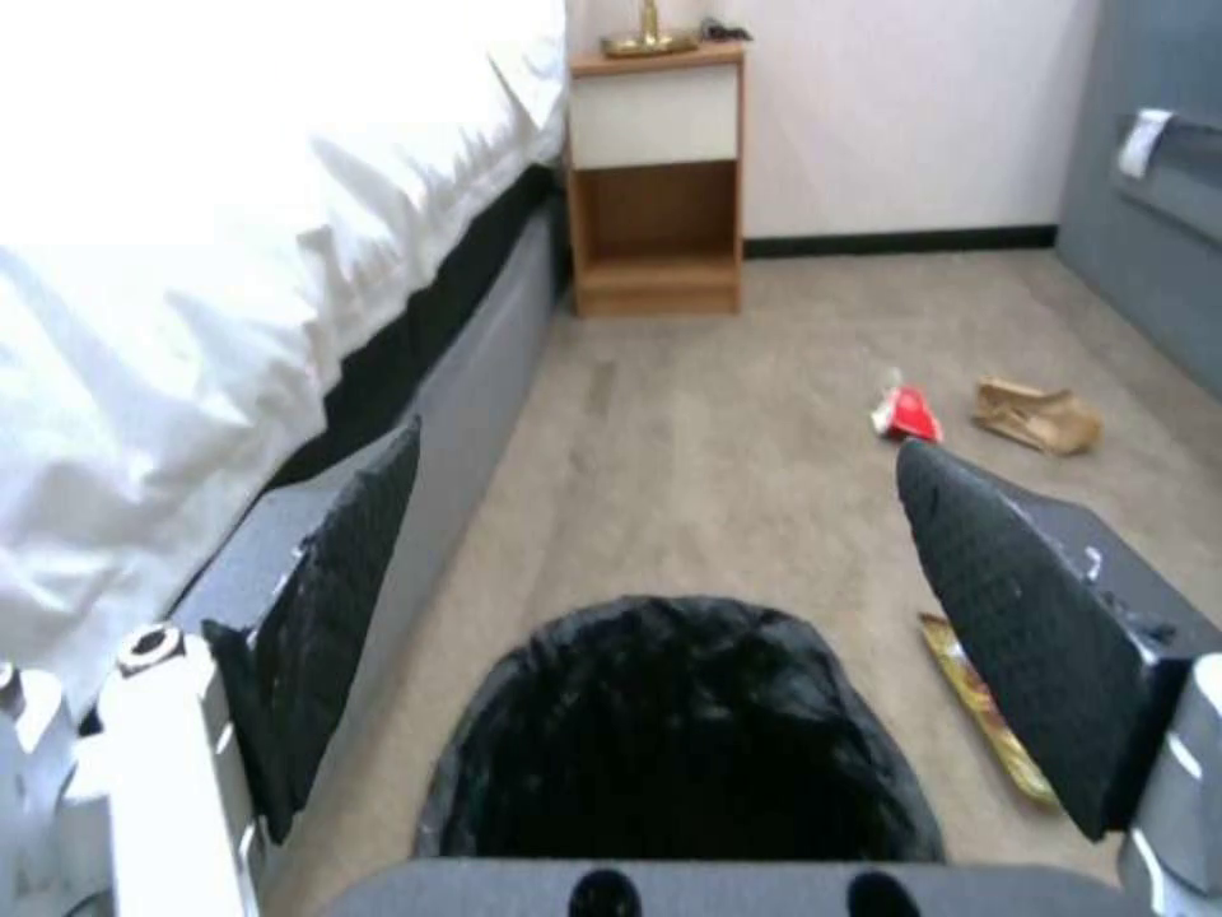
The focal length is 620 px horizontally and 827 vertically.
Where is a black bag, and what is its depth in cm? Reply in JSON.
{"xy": [656, 727], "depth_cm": 42.5}
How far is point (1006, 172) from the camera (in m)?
1.565
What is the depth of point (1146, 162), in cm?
119.0
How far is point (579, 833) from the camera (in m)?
0.425
